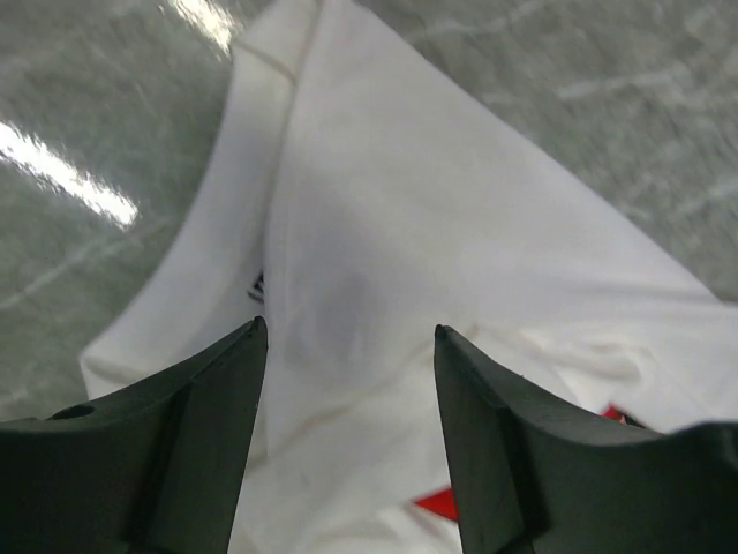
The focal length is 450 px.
Euclidean distance, fingertips → the white cloth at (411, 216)? Give it in cm.
Looks like 9.1 cm.
